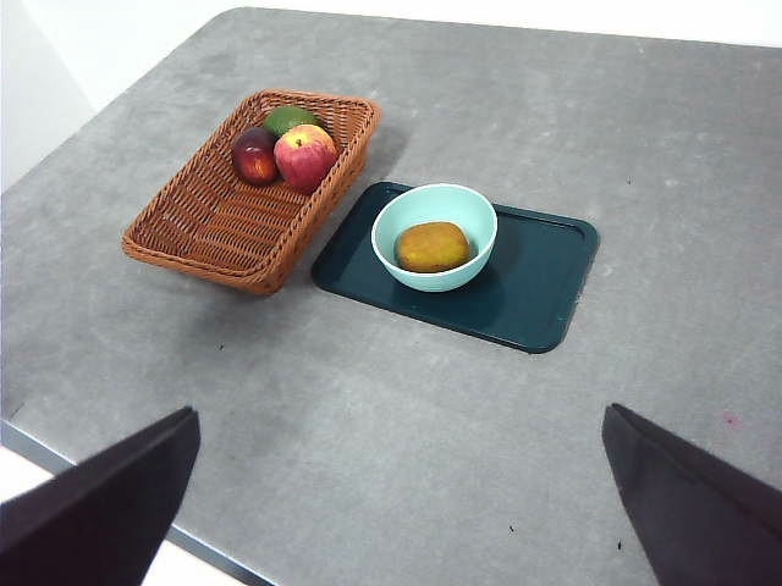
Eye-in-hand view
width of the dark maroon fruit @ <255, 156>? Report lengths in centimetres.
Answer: That'd be about 5.0 centimetres.
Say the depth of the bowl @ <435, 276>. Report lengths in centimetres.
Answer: Roughly 49.4 centimetres.
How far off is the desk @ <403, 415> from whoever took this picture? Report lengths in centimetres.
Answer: Estimated at 47.3 centimetres.
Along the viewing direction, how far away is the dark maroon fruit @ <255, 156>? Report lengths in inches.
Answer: 25.2 inches.
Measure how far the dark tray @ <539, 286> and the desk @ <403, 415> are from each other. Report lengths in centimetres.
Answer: ~18.1 centimetres
